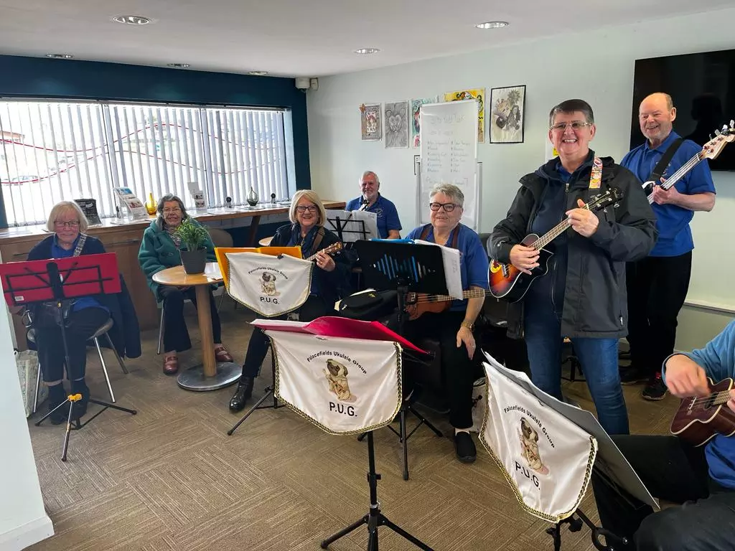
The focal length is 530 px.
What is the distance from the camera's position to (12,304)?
270 cm

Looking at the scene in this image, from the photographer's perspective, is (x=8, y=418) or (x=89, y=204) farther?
(x=89, y=204)

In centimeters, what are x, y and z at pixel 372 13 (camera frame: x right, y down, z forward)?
(3, -154, 313)

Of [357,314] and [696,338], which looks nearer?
[357,314]

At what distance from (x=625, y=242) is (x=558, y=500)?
917mm

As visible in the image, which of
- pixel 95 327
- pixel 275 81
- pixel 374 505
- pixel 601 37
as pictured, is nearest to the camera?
pixel 374 505

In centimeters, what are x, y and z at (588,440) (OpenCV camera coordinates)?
(49, 36, 118)

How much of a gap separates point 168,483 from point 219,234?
2.80 meters

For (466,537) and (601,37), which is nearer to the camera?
(466,537)

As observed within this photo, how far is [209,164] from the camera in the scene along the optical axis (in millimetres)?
5660

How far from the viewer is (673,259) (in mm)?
2977

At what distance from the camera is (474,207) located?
15.5 ft

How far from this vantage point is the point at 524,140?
439 cm

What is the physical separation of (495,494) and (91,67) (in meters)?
4.74

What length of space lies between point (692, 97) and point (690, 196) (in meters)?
0.95

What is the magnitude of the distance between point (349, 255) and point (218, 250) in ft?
2.58

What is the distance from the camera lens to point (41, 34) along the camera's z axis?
3.49m

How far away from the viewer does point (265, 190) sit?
620 cm

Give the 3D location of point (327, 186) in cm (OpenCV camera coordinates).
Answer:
(-48, -107, 641)

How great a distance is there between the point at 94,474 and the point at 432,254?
1881 mm

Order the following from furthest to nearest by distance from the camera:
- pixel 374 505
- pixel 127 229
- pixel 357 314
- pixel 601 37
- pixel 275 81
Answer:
pixel 275 81 > pixel 127 229 > pixel 601 37 > pixel 357 314 > pixel 374 505

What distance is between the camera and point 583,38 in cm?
390

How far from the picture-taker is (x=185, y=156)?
18.0 ft
